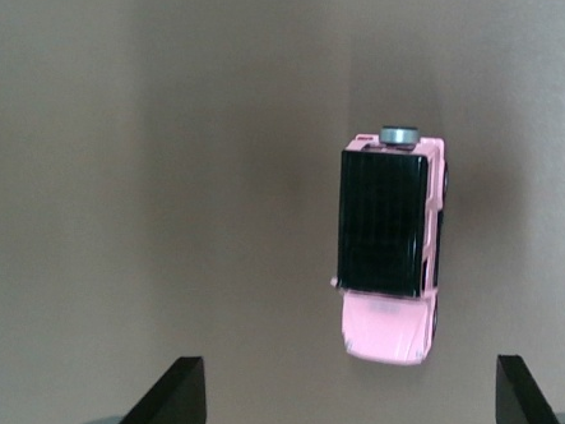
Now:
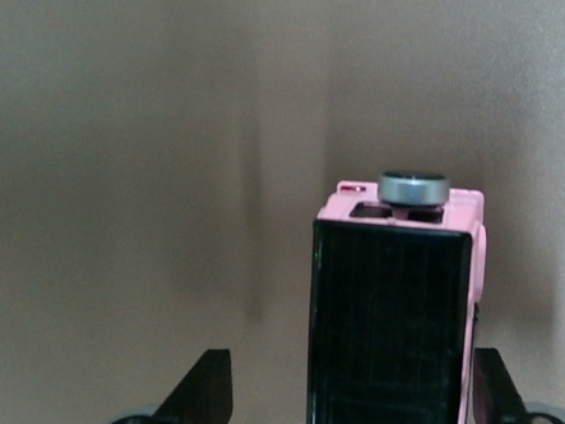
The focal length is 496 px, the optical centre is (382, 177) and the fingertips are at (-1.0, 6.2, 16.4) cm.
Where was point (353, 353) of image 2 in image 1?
[363, 224]
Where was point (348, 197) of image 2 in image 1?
[362, 141]
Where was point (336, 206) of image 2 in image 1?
[354, 145]
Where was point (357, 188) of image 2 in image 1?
[367, 138]
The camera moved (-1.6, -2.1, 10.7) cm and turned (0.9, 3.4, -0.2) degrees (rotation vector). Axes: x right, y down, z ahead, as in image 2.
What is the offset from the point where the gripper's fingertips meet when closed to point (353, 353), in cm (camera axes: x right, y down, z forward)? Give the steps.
Match in image 1: (363, 224)
Lens distortion: small
With the camera's turn undone = (363, 224) rotated by (-0.9, -3.4, 0.2) degrees = (333, 232)
Disparity in y = 232 - 353 = -121 px
Pixels from centre = 232 - 177 = 55 px
Depth = (focal length * move down - pixels from centre * move ahead) / disparity = (496 * (-2.1) - 55 * 10.7) / (-121) = (-1041.6 - 588.5) / (-121) = -1630.1 / (-121) = 13.5 cm
Right of the camera = (x - centre x) * depth / focal length = (353 - 382) * 13.5 / 496 = -0.8 cm
Down from the camera = (y - centre y) * depth / focal length = (353 - 177) * 13.5 / 496 = 4.8 cm
From the fingertips = (right, down, depth) - fingertips = (-0.8, 4.8, 13.5) - (-1.0, 6.2, 16.4) = (0.2, -1.4, -2.9) cm
Would closing now pinch that exact spot? maybe
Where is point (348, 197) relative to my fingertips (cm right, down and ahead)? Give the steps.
Match in image 1: (362, 141)
Lens distortion: small
With the camera's turn undone = (362, 141) rotated by (-0.9, -3.4, 0.2) degrees = (333, 149)
Disparity in y = 149 - 197 = -48 px
Pixels from centre = 149 - 177 = -28 px
Depth = (focal length * move down - pixels from centre * move ahead) / disparity = (496 * (-2.1) - (-28) * 10.7) / (-48) = (-1041.6 - (-299.6)) / (-48) = -742 / (-48) = 15.5 cm
Right of the camera = (x - centre x) * depth / focal length = (348 - 382) * 15.5 / 496 = -1.1 cm
Down from the camera = (y - centre y) * depth / focal length = (197 - 177) * 15.5 / 496 = 0.6 cm
From the fingertips = (right, down, depth) - fingertips = (-1.1, 0.6, 15.5) - (-1.0, 6.2, 16.4) = (-0.1, -5.6, -0.9) cm
Would closing now pinch that exact spot? no
